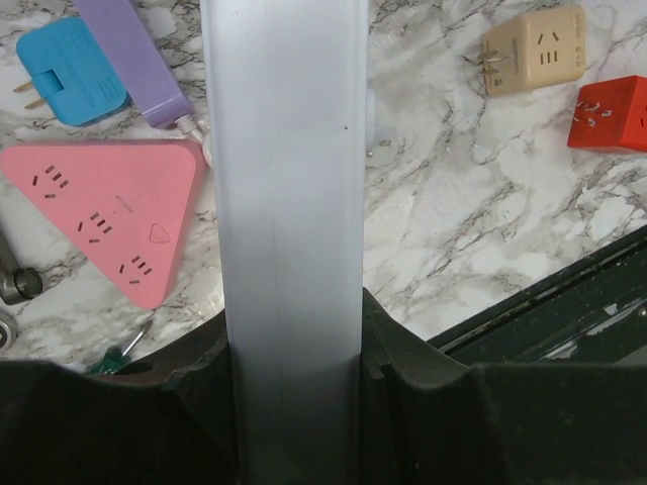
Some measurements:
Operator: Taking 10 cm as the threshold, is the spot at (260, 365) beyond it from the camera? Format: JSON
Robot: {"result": false}
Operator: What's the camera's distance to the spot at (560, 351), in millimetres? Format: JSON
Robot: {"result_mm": 452}
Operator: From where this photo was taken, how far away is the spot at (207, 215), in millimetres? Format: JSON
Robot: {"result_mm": 336}
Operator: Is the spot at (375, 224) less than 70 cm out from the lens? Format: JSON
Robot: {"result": true}
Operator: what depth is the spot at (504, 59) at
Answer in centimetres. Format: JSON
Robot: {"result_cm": 32.5}
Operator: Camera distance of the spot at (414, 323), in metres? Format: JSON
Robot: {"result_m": 0.405}
